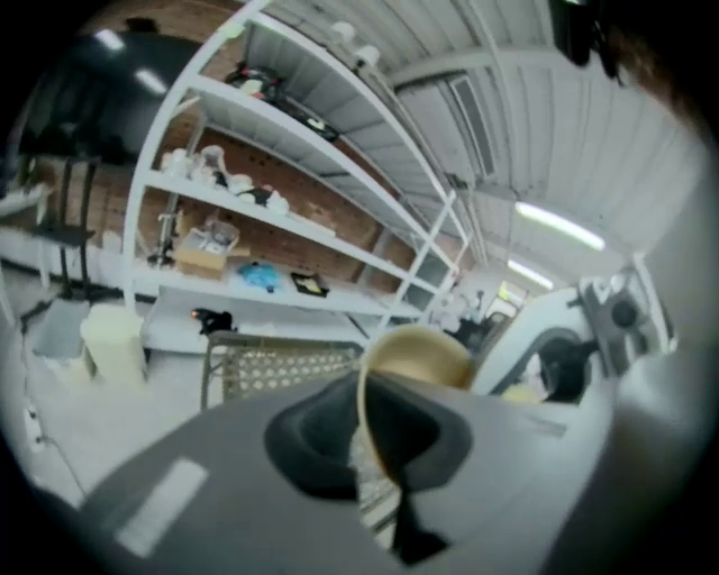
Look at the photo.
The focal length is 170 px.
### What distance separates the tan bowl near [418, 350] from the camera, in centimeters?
That's 14.3 centimeters.

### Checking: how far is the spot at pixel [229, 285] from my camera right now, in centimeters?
I'd say 69.3 centimeters.

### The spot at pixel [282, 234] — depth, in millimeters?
1240 millimeters.

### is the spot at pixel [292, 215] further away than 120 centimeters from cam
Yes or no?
no

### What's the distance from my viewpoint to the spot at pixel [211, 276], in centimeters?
Looks like 62.9 centimeters.

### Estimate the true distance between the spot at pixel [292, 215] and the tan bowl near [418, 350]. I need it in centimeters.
~92.3 centimeters

